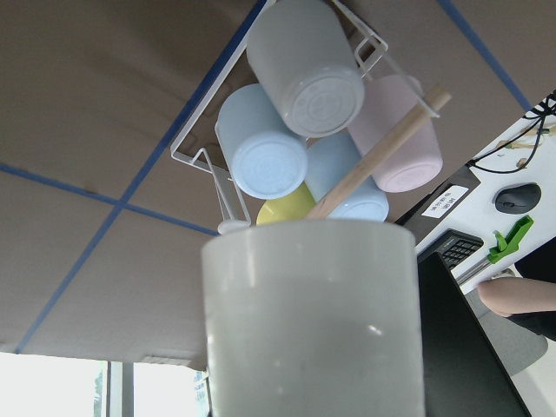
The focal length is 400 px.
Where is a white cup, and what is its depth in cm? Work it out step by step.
Location: (300, 56)
Opposite edges: (264, 88), (348, 46)
Apparent span = √((348 - 264)² + (88 - 46)²) = 94 px
True span ≈ 6.0 cm
Distance from the camera = focal length · true span / apparent span = 400 · 6.0 / 94 = 25.5 cm
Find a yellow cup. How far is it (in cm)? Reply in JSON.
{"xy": [290, 208], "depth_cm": 40.7}
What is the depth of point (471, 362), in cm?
60.0
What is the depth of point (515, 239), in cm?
101.3
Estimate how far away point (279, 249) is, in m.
0.091
